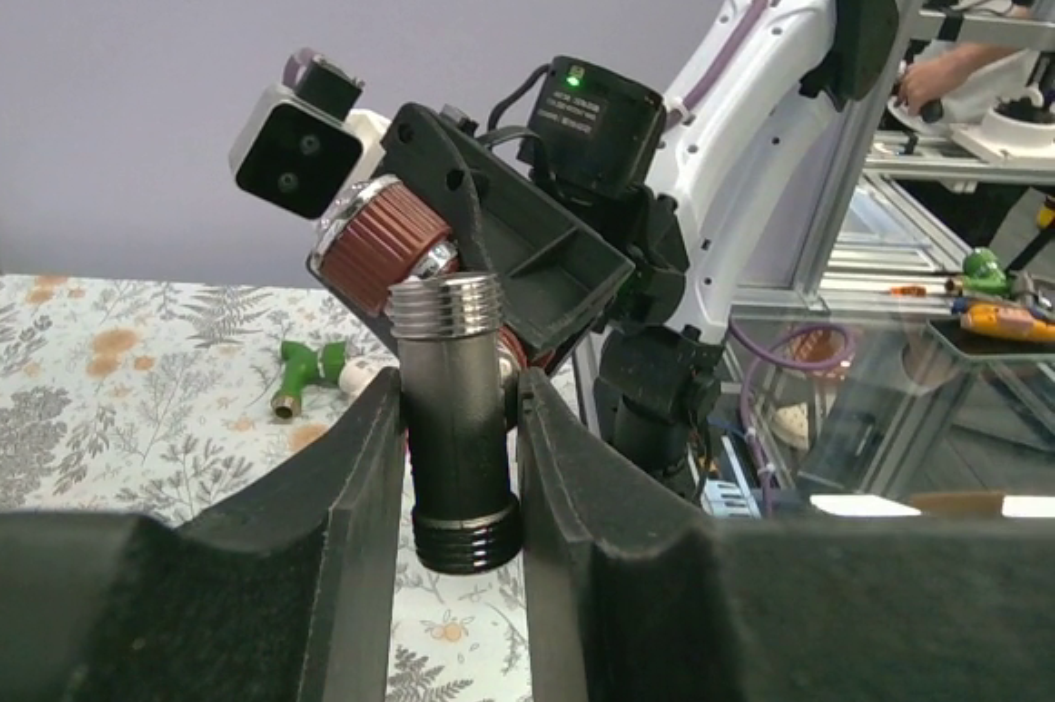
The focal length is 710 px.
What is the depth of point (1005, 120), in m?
1.228
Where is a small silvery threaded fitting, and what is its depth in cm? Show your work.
Pixel: (447, 318)
Endpoints: (443, 277), (474, 572)
Size in the image = sqrt((474 - 443)**2 + (572 - 277)**2) = 297 px
Real size ~ 5.1 cm
Distance from the camera = focal length * real size / size in the image = 710 * 5.1 / 297 = 12.2 cm
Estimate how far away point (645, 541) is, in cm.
6.2
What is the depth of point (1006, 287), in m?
0.870
